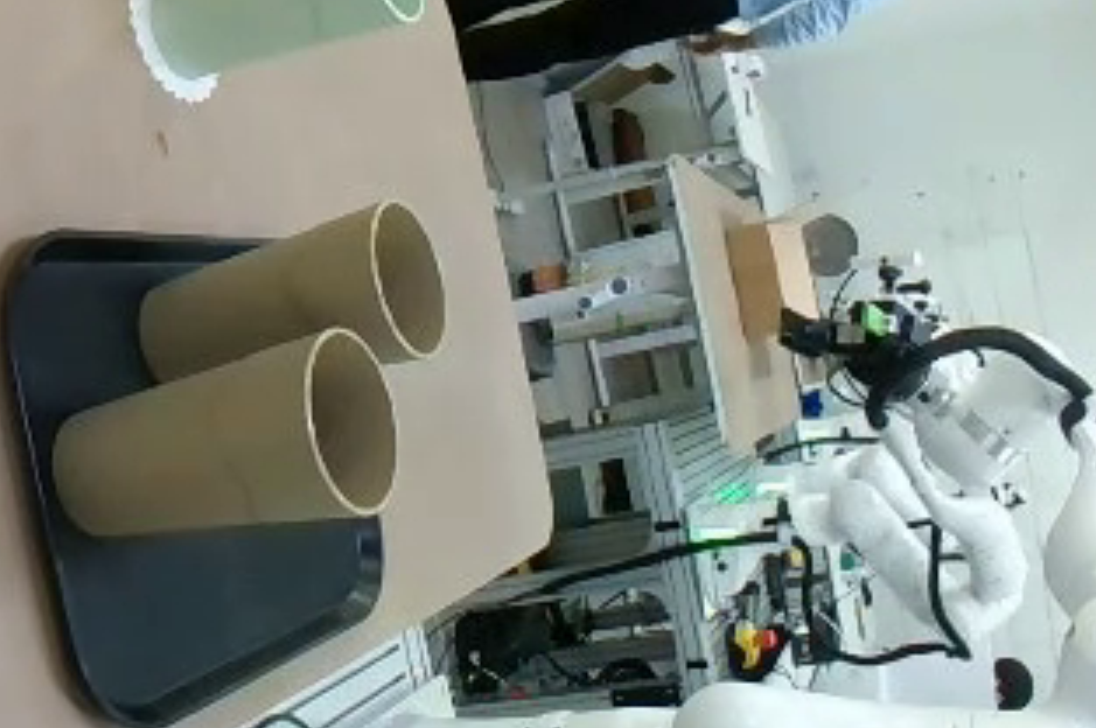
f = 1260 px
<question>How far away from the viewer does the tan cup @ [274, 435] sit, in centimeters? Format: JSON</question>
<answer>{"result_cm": 54.8}</answer>
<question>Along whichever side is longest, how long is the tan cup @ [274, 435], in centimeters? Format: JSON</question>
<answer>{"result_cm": 17.3}</answer>
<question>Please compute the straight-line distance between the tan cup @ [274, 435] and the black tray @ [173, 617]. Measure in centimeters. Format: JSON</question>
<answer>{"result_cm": 18.1}</answer>
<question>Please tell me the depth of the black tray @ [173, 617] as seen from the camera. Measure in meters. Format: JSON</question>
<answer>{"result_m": 0.681}</answer>
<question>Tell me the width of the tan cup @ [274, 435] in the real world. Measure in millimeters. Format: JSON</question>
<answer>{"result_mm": 73}</answer>
